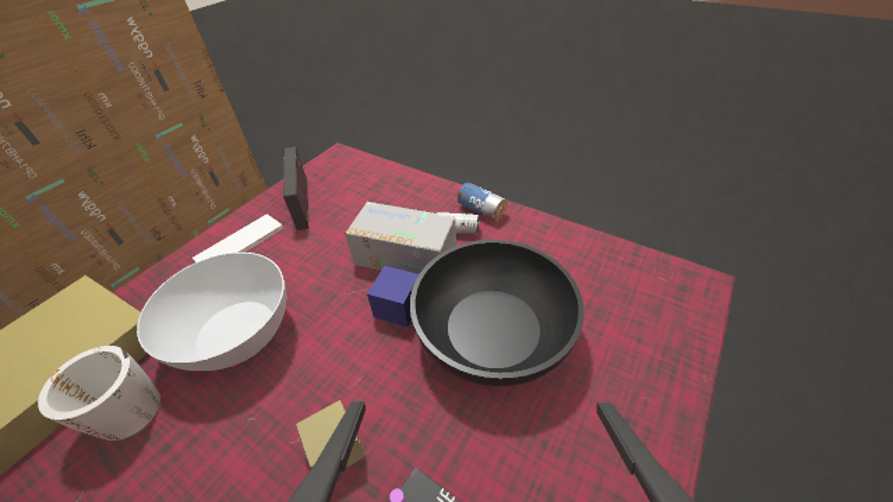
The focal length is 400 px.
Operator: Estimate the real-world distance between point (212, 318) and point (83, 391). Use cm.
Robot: about 9.6 cm
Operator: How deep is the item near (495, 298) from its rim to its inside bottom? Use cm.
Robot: about 3.8 cm
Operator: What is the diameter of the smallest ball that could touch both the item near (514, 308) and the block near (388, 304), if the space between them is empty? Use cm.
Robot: about 0.5 cm
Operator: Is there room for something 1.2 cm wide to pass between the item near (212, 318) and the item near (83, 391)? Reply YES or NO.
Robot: NO
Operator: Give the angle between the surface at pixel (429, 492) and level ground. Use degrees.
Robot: about 0°
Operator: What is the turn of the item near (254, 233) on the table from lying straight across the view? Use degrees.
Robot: about 50°
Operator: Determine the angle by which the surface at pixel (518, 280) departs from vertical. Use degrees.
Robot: about 48°
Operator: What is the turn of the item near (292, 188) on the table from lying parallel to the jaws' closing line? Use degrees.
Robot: about 74°
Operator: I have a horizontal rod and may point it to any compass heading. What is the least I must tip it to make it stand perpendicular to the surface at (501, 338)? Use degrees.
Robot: about 90°
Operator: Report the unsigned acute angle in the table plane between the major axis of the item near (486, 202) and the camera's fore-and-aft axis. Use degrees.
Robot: about 47°
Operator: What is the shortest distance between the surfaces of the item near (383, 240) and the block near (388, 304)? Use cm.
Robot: about 2.0 cm
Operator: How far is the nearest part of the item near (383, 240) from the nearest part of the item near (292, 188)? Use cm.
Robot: about 7.3 cm
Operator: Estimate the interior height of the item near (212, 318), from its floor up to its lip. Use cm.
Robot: about 4.3 cm
